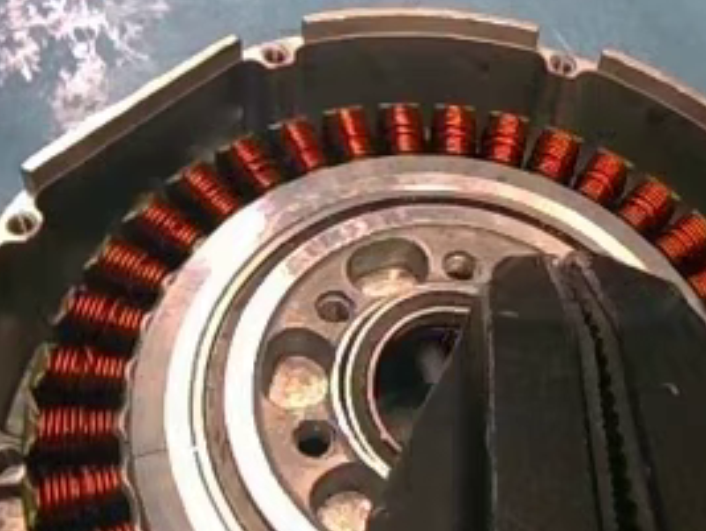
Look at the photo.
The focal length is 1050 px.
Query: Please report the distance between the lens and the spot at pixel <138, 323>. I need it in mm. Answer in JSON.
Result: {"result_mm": 109}
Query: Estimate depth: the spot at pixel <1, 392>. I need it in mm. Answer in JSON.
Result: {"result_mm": 109}
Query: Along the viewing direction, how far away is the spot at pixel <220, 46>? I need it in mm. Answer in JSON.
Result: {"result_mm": 119}
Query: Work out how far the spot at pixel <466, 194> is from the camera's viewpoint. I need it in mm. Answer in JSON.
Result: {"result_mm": 119}
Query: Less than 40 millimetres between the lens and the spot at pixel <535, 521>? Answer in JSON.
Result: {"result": false}
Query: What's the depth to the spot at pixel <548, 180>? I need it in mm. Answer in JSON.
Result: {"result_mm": 121}
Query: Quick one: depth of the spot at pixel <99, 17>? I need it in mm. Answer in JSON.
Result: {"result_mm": 172}
